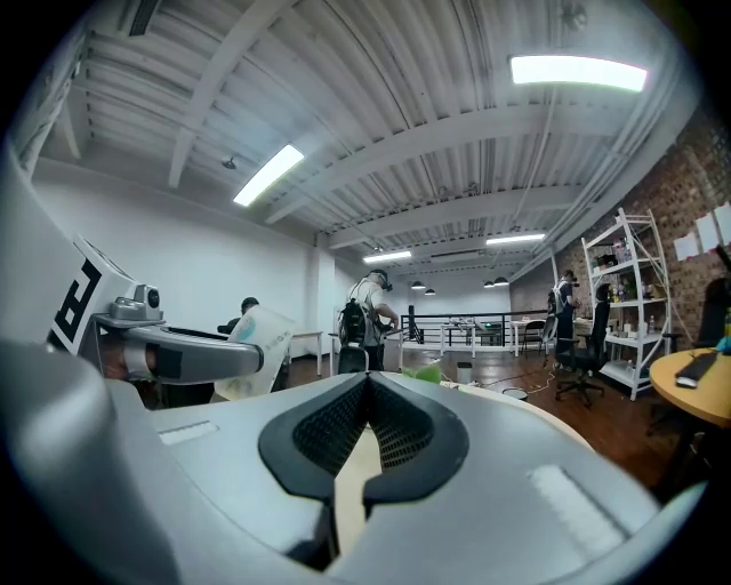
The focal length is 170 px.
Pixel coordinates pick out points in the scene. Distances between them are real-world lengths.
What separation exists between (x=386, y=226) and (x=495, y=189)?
2.095 metres

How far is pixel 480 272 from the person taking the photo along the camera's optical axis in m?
4.588

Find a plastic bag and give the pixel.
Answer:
(254, 342)

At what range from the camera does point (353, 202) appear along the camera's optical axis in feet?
9.619

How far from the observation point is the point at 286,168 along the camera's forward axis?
133.0 centimetres

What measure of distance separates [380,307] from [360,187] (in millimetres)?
2092

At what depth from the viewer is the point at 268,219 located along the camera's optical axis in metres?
2.763

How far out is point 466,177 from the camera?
2.109 m

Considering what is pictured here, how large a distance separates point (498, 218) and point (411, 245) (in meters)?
2.407

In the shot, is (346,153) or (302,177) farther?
(302,177)

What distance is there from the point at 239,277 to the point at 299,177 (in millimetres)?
1865

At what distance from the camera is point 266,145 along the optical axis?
60.59 inches

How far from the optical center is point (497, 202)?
2303 mm

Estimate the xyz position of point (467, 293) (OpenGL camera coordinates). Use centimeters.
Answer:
(296.2, -11.0, -473.5)

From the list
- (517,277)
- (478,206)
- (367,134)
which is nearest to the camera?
(367,134)

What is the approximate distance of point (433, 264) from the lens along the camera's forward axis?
16.939 feet

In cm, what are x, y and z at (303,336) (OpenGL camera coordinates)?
(-94.7, -68.7, -238.1)

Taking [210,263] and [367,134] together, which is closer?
[367,134]
